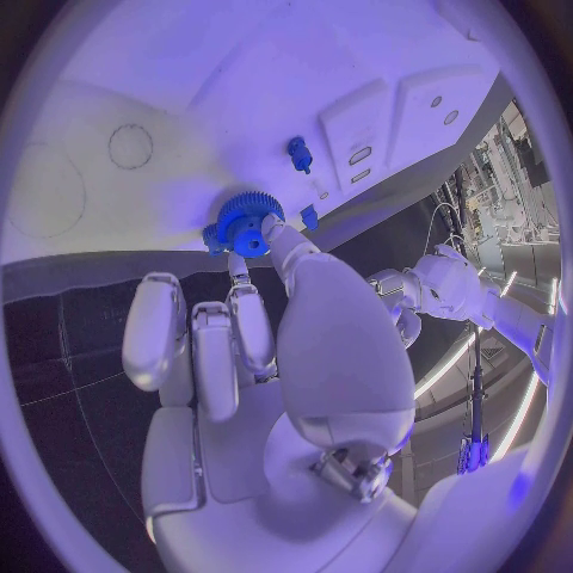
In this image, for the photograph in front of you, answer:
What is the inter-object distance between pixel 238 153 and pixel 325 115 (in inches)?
2.39

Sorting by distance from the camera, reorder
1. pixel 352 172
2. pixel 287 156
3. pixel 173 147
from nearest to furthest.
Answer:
1. pixel 173 147
2. pixel 287 156
3. pixel 352 172

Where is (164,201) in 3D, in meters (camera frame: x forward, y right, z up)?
(0.091, -0.082, 0.048)

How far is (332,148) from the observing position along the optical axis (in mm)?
105

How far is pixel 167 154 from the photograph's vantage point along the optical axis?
64mm

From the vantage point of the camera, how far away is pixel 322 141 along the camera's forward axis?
0.105 metres

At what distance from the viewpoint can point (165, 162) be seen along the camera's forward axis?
68mm

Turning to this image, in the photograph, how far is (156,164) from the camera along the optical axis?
65 mm

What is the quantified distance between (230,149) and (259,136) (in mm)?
19

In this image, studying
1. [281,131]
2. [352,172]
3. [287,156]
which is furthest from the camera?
[352,172]

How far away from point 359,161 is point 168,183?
0.536ft

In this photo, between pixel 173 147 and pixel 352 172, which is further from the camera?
pixel 352 172

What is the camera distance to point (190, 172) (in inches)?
3.30

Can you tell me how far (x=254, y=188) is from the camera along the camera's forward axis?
0.425 feet

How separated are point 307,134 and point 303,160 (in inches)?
0.71

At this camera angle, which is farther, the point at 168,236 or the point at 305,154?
the point at 168,236

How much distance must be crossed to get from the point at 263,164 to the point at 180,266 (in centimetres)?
16.3

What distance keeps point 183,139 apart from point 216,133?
1.9cm

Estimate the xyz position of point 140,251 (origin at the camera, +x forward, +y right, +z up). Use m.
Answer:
(0.120, -0.136, 0.027)

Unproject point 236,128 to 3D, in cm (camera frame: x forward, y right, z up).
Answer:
(7.2, -2.4, 7.1)

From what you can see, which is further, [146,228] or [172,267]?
[172,267]

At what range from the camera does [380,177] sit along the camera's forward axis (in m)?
0.180

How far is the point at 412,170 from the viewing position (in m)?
0.189
